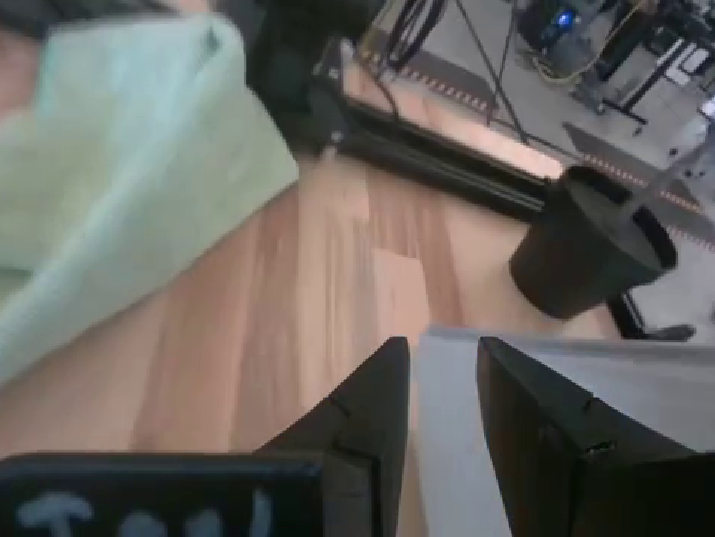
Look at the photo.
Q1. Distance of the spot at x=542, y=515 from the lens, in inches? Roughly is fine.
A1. 3 inches

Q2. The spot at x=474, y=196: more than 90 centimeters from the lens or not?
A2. nope

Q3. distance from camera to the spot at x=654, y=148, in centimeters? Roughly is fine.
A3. 430 centimeters

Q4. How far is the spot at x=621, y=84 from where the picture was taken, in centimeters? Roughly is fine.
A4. 460 centimeters

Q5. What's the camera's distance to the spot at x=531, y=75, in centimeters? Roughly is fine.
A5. 406 centimeters

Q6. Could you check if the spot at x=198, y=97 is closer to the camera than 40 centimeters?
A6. yep

